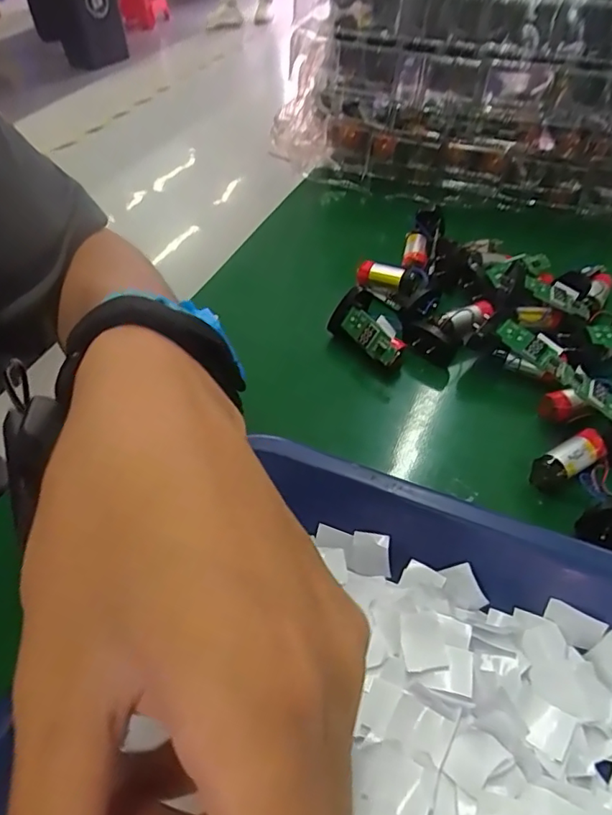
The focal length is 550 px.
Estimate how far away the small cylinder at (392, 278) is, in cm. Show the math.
Endpoints: (356, 271), (419, 284)
Real size ≈ 4.0 cm
Apparent size = √((419 − 356)² + (284 − 271)²) = 64 px
Distance = focal length × real size / apparent size = 550 × 4.0 / 64 = 34.4 cm
